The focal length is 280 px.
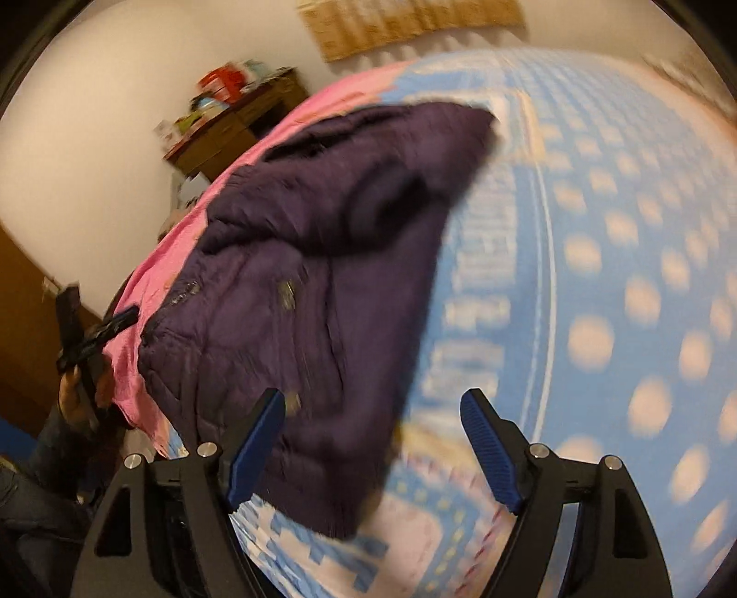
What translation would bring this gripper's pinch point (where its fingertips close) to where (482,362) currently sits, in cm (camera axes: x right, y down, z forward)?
(5.7, -1.2, 0.5)

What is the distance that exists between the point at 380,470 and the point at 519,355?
0.092 meters

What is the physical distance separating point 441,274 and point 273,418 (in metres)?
0.129

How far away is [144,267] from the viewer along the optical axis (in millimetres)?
480

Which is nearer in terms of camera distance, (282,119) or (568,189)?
(568,189)

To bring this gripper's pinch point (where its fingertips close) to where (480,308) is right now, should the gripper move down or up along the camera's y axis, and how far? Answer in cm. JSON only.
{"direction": "up", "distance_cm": 3.9}

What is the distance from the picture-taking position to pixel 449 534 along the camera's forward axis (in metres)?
0.096

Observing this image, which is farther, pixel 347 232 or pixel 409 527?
pixel 347 232

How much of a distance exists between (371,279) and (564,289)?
11.7 cm

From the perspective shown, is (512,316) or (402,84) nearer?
(512,316)

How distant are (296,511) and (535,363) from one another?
0.144m

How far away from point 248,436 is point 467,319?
0.124 m

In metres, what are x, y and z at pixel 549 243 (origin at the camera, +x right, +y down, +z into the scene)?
(0.116, -0.045, 0.150)

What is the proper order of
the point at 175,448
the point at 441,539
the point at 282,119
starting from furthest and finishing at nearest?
the point at 282,119
the point at 175,448
the point at 441,539

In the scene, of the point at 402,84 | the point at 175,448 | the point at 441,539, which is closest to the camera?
the point at 441,539

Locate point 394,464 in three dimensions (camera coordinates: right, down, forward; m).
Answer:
(0.013, 0.075, 0.126)

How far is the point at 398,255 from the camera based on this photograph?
172mm

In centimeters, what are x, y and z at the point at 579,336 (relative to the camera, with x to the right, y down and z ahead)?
(11.0, 1.2, 11.6)

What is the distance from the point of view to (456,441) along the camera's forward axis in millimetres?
120

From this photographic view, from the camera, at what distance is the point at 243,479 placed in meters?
0.063

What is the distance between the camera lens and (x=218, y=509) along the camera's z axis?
0.044 meters

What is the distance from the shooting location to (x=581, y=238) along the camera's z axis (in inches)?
5.54

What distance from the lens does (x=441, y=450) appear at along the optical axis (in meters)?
0.121

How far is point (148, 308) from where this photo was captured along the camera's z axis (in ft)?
1.207

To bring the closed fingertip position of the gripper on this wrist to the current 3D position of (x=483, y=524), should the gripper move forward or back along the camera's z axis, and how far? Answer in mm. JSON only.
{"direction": "back", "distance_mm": 37}

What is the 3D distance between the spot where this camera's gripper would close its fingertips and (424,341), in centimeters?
4.4

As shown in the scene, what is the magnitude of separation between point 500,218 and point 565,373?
11.7 centimetres
